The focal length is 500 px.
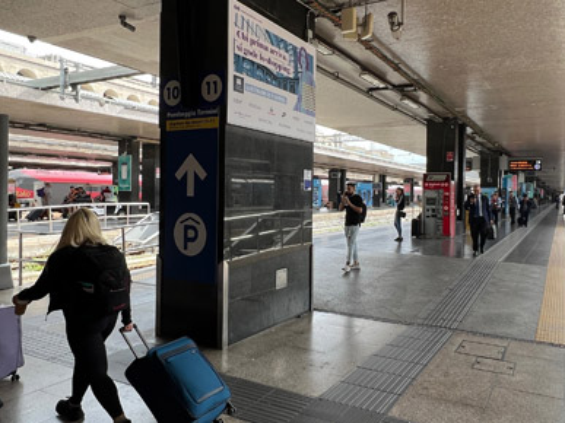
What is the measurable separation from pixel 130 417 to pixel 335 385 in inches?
57.8

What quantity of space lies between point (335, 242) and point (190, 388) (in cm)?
1134

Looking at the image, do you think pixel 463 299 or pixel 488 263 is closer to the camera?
pixel 463 299

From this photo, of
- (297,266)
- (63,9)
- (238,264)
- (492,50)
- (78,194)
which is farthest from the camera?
(78,194)

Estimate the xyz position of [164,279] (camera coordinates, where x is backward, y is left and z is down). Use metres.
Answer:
(-5.10, 1.16, 0.68)

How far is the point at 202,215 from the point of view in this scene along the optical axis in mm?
4825

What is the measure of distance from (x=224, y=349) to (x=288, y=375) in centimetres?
89

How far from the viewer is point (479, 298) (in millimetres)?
6820

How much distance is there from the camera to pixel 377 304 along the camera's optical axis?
649 cm

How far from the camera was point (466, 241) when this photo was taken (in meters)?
14.6

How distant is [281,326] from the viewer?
5516 mm

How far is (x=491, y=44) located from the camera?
8063mm

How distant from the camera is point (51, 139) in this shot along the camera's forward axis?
27.5 metres

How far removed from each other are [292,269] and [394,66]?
5.39 m

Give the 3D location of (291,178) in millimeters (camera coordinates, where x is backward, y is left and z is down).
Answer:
(-5793, -115, -379)

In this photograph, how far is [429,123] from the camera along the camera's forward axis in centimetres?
1633

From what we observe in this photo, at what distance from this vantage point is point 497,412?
3.27 metres

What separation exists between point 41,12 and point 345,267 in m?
6.02

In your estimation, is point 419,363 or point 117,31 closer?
point 419,363

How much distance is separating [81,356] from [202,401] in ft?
2.82

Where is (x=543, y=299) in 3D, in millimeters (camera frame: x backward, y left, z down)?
(-6728, -3652, 1233)

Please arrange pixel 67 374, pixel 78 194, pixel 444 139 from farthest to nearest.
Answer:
pixel 78 194, pixel 444 139, pixel 67 374

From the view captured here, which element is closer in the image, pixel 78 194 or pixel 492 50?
pixel 492 50
